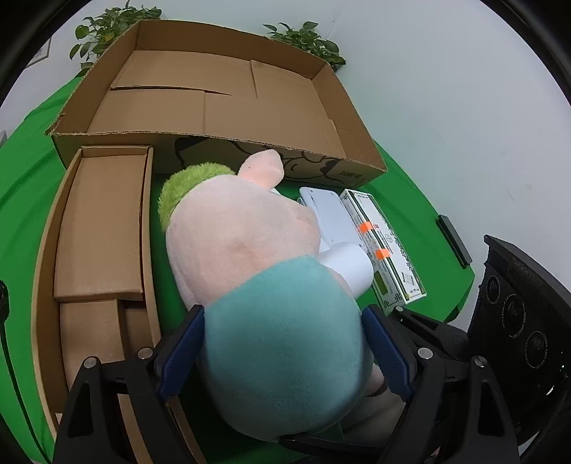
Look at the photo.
1. Tell me how much more distant the shallow cardboard tray at (104, 228) is than point (301, 387).
1: 2.2 cm
2: 7.4 cm
3: 13.5 cm
4: 4.0 cm
4
2. Tell me how much more distant the green worktop at (421, 228) is than the printed carton at (385, 250).
1: 22.7 cm
2: 45.5 cm
1
3. Tell me how much more distant point (292, 66) is than point (281, 141).
1: 6.4 cm
2: 12.5 cm
1
4. Along the viewing direction, how far away is the white case at (328, 214)?
1: 7.8 cm
2: 4.2 cm
3: 27.6 cm
4: 14.7 cm
3
5. The shallow cardboard tray at (104, 228) from point (382, 263), distance?
1: 50.1 cm
2: 29.8 cm
3: 17.7 cm
4: 10.5 cm
2
6. Depth estimate for the large cardboard box at (221, 104), please.
1: 27.3 cm
2: 56.6 cm
3: 117.4 cm
4: 13.2 cm
1
7. What's the z-distance of point (208, 105) from the camera?
1: 25.9 cm
2: 17.4 cm
1
